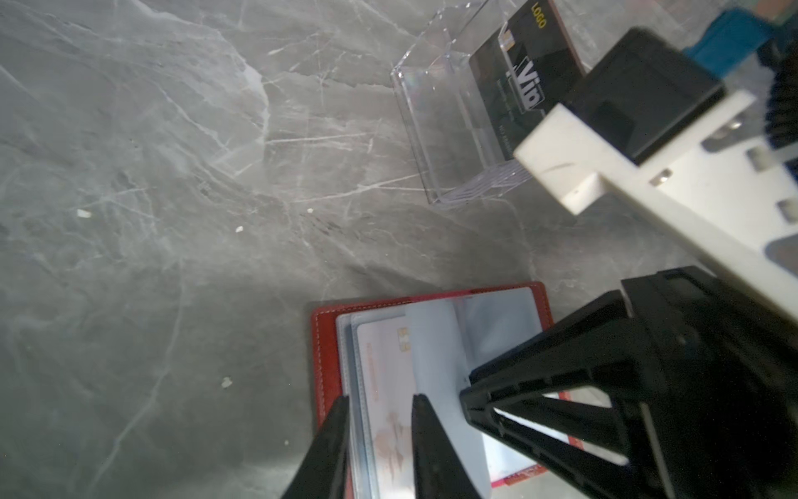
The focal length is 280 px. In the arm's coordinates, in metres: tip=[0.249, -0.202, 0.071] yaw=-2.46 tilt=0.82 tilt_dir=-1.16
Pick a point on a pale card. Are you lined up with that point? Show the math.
Pale card: pixel (384, 380)
Spot straight below the gripper: (350, 389)
Error right in the image ≈ 0.019 m
Error up in the image ≈ 0.004 m
Image right, in the arm's axes = (cos(yaw), sin(yaw)) = (cos(-2.46), sin(-2.46)) = (-0.777, -0.630)
Image up, in the arm's axes = (-sin(yaw), cos(yaw)) = (0.630, -0.777)
Move = error right · image right + error up · image up = 0.019 · (-0.777, -0.630) + 0.004 · (0.630, -0.777) = (-0.012, -0.015) m
Goal = tip + move = (0.249, -0.202) + (-0.012, -0.015) = (0.237, -0.217) m
Distance to move = √((-0.012)² + (-0.015)²) = 0.019 m
Lined up (within 0.02 m)? 0.019 < 0.02, so yes
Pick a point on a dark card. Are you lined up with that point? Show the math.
Dark card: pixel (525, 73)
Spot straight below the gripper: (350, 389)
Error right in the image ≈ 0.098 m
Error up in the image ≈ 0.176 m
Image right, in the arm's axes = (cos(yaw), sin(yaw)) = (cos(-2.46), sin(-2.46)) = (-0.777, -0.630)
Image up, in the arm's axes = (-sin(yaw), cos(yaw)) = (0.630, -0.777)
Move = error right · image right + error up · image up = 0.098 · (-0.777, -0.630) + 0.176 · (0.630, -0.777) = (0.035, -0.198) m
Goal = tip + move = (0.249, -0.202) + (0.035, -0.198) = (0.284, -0.400) m
Distance to move = √(0.035² + (-0.198)²) = 0.201 m
Lined up (within 0.02 m)? 0.201 ≥ 0.02, so no
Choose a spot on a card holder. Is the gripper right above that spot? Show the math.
Card holder: pixel (324, 367)
Spot straight below the gripper: (350, 389)
Error right in the image ≈ -0.014 m
Error up in the image ≈ 0.011 m
Image right, in the arm's axes = (cos(yaw), sin(yaw)) = (cos(-2.46), sin(-2.46)) = (-0.777, -0.630)
Image up, in the arm's axes = (-sin(yaw), cos(yaw)) = (0.630, -0.777)
Move = error right · image right + error up · image up = -0.014 · (-0.777, -0.630) + 0.011 · (0.630, -0.777) = (0.018, 0.000) m
Goal = tip + move = (0.249, -0.202) + (0.018, 0.000) = (0.267, -0.202) m
Distance to move = √(0.018² + 0.000²) = 0.018 m
Lined up (within 0.02 m)? 0.018 < 0.02, so yes
